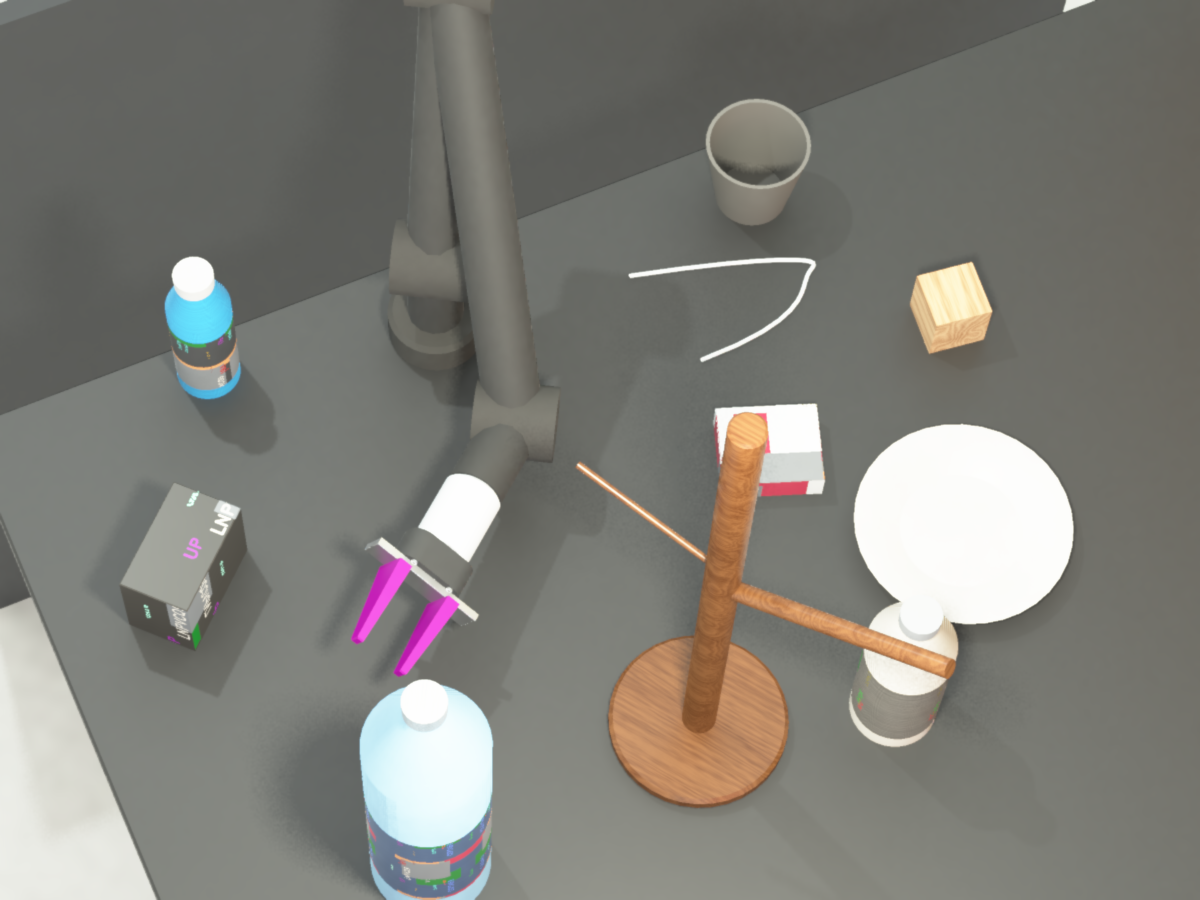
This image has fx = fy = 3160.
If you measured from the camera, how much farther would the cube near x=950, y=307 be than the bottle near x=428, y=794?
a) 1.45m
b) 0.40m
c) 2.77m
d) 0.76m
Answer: b) 0.40m
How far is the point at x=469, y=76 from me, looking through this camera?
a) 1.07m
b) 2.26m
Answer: b) 2.26m
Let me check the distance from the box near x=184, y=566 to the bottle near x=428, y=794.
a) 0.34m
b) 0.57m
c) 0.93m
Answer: a) 0.34m
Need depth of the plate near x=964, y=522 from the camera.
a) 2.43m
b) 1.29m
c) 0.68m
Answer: a) 2.43m
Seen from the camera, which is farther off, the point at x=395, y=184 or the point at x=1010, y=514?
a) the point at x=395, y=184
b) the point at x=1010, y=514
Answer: a) the point at x=395, y=184
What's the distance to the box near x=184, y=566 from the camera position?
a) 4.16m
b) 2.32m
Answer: b) 2.32m
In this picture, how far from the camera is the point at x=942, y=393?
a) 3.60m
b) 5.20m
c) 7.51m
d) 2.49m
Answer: d) 2.49m
